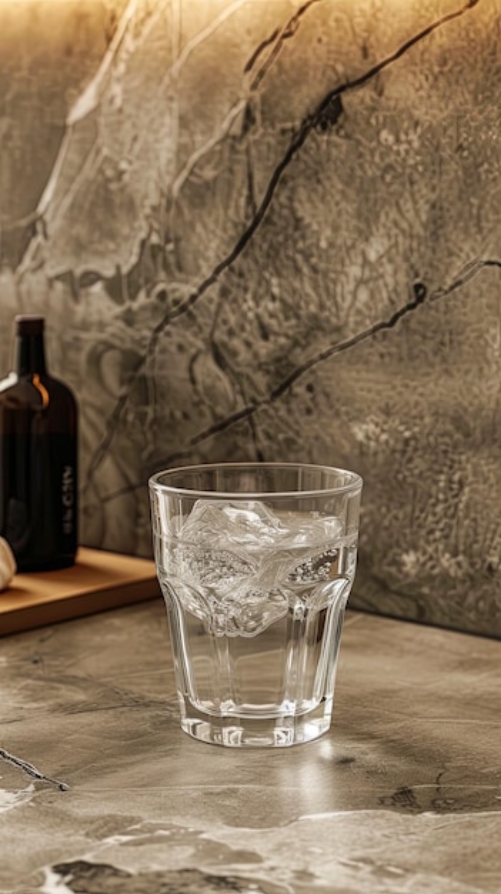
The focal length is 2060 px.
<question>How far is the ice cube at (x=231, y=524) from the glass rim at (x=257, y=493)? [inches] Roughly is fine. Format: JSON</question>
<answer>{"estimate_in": 3}</answer>
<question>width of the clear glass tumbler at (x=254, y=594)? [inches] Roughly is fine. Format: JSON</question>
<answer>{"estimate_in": 3}</answer>
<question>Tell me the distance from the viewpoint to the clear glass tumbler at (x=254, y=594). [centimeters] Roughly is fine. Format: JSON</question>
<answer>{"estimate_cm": 83}</answer>
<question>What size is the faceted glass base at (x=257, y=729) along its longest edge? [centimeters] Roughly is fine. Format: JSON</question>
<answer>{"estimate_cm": 6}</answer>
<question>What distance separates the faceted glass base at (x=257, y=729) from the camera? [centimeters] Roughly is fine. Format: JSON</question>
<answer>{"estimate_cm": 84}</answer>
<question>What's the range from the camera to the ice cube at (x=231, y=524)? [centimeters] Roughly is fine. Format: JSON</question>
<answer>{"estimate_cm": 83}</answer>
